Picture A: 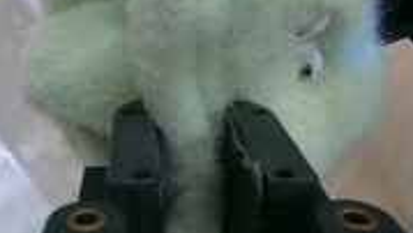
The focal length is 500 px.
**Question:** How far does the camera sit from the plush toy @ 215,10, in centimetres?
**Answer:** 8.4

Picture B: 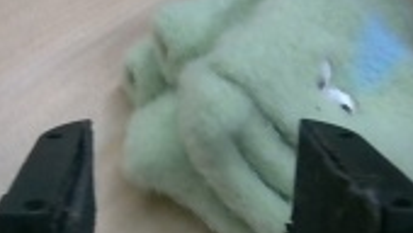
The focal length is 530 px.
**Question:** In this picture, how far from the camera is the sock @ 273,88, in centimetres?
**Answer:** 13.6

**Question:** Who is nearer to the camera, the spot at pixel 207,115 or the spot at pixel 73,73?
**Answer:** spot at pixel 207,115

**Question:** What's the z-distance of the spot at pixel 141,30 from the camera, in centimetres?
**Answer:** 18.6

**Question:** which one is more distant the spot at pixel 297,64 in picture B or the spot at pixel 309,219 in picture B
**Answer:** spot at pixel 297,64 in picture B

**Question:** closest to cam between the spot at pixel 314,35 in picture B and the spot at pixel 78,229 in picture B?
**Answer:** spot at pixel 78,229 in picture B

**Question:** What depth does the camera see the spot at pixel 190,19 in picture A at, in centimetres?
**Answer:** 8.1

